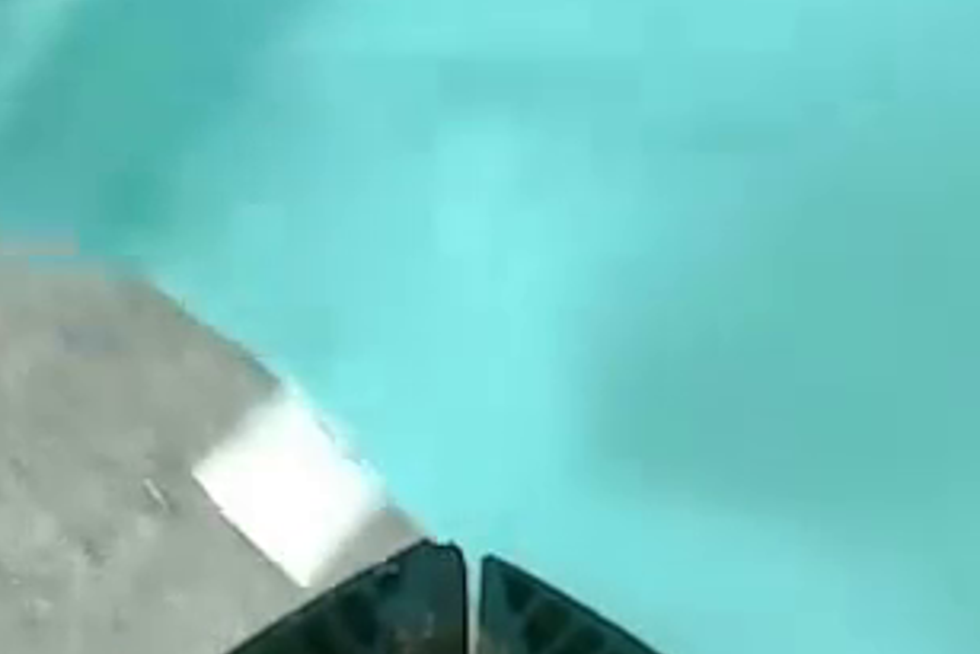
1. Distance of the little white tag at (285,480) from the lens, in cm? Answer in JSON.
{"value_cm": 17.9}
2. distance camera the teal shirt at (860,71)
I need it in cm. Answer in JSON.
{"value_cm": 14.3}
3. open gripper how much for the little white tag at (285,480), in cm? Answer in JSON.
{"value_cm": 2.1}
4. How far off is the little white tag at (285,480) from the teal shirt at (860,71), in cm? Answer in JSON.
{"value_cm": 8.5}
